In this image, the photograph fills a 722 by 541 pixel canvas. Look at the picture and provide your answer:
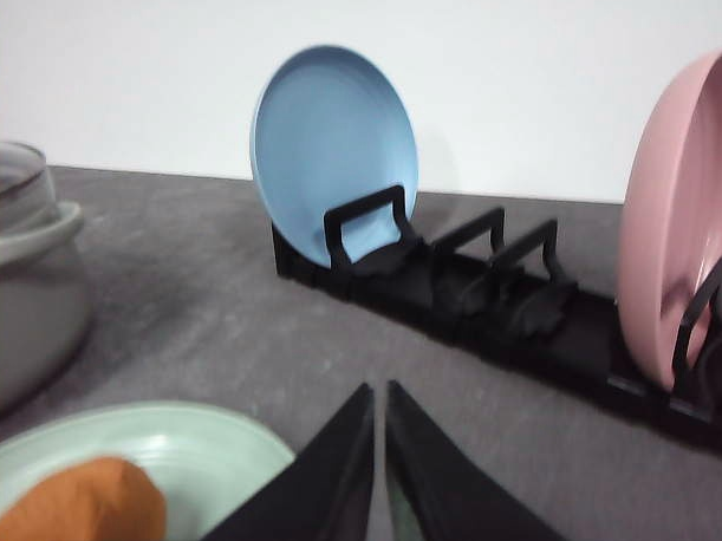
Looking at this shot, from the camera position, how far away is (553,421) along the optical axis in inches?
12.90

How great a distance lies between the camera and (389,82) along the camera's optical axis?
51.4 cm

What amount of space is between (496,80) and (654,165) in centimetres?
45.2

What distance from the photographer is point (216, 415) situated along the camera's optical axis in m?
0.305

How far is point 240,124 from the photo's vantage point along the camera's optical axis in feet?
2.598

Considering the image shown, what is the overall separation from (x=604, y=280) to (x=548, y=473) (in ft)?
0.820

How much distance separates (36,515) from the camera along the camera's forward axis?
209 mm

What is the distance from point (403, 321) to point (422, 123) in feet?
1.188

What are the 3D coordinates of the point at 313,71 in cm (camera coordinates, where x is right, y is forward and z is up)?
(-4.1, 46.8, 17.3)

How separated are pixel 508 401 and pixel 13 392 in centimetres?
30.8

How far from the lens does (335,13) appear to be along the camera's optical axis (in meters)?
0.689

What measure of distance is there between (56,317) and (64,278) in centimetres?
2.6

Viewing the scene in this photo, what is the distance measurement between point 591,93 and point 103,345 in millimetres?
580

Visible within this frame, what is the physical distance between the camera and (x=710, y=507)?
267mm

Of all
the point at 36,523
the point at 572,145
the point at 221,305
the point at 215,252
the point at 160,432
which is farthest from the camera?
the point at 572,145

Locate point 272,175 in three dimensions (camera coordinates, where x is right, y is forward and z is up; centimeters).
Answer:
(-7.4, 45.1, 8.0)

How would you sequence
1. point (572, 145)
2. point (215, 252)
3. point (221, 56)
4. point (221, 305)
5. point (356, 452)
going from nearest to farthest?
1. point (356, 452)
2. point (221, 305)
3. point (215, 252)
4. point (572, 145)
5. point (221, 56)

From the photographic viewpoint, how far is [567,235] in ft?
1.901

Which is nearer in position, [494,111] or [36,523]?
[36,523]

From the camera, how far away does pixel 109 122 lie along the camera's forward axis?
86.1cm

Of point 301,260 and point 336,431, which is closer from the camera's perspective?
point 336,431

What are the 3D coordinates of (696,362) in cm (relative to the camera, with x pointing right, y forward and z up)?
(21.4, 33.5, -5.8)

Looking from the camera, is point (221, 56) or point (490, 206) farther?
point (221, 56)
